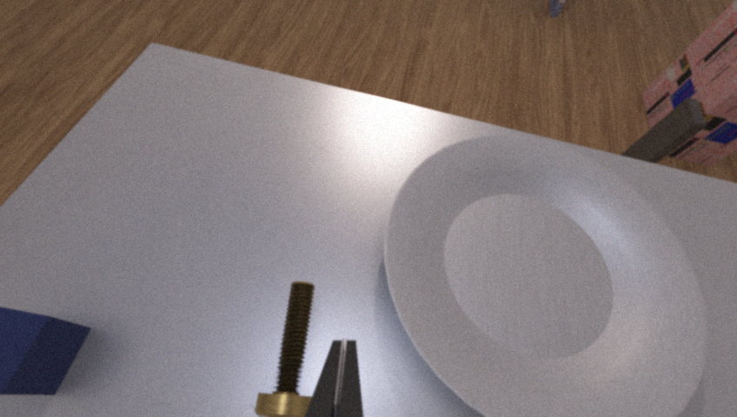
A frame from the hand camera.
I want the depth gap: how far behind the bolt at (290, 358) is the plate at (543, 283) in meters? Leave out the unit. 0.051
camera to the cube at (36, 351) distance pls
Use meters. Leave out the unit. 0.179
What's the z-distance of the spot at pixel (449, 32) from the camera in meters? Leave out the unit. 1.806
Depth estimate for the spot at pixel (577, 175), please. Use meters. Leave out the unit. 0.282
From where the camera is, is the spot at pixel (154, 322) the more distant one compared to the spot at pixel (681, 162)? no
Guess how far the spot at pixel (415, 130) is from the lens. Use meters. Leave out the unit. 0.315
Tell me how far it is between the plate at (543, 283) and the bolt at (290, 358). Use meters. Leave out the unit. 0.182
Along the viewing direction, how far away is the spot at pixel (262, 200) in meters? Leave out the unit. 0.268
